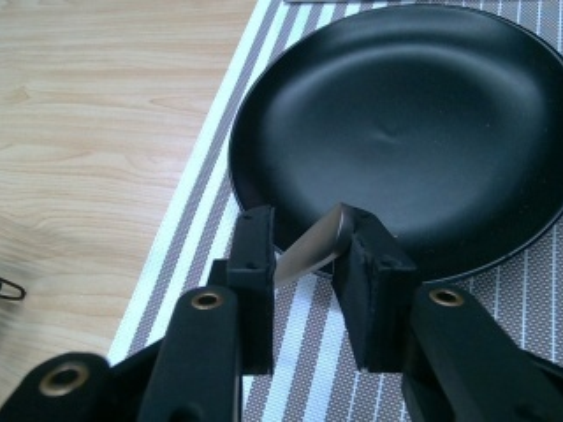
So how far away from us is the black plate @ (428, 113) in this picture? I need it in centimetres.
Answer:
25.6 cm.
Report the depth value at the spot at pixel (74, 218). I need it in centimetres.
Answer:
31.5 cm.
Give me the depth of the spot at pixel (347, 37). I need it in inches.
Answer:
11.3 in.
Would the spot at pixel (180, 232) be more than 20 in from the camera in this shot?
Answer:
No.
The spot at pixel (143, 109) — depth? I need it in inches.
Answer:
13.8 in.
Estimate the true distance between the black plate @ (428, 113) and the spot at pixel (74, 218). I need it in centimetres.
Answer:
28.6 cm.
